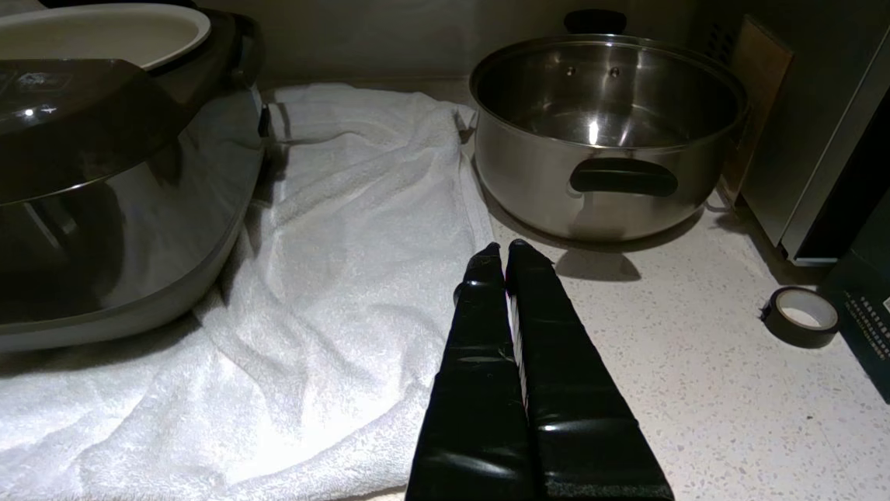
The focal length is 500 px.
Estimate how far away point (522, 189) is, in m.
0.446
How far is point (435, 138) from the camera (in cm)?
58.2
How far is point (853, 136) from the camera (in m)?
0.344
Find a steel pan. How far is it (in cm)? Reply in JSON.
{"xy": [604, 132], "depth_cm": 56.1}
